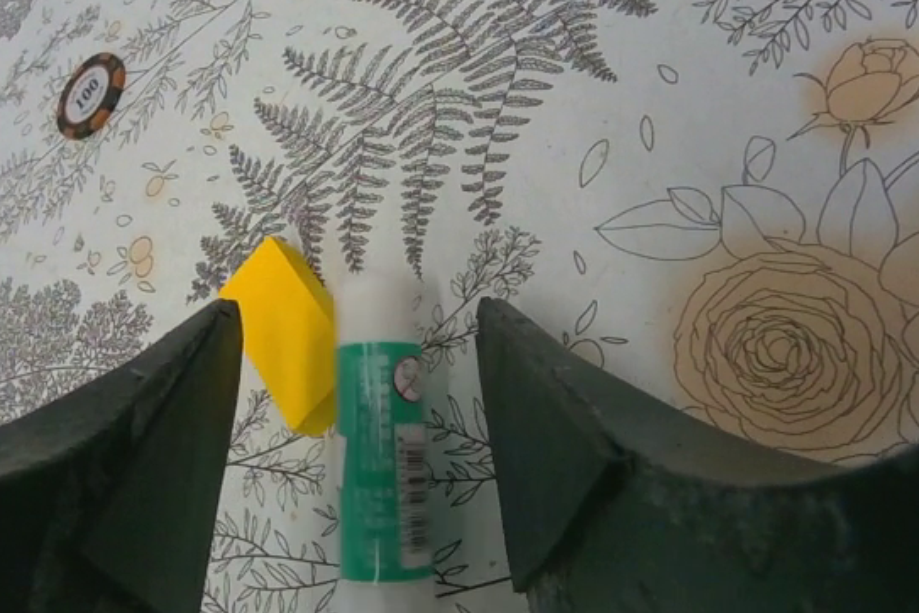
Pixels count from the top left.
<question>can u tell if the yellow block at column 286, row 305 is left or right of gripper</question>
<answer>Left, judging by the image.</answer>
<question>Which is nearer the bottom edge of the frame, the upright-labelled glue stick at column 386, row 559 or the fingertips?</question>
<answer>The upright-labelled glue stick at column 386, row 559 is closer to the bottom edge than the fingertips.</answer>
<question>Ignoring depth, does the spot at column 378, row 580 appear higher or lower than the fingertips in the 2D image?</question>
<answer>In the 2D image, the spot at column 378, row 580 appears lower than the fingertips.</answer>
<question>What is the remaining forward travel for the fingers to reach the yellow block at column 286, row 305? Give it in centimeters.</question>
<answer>2.5 centimeters.</answer>
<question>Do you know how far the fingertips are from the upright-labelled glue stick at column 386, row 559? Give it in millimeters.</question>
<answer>48 millimeters.</answer>
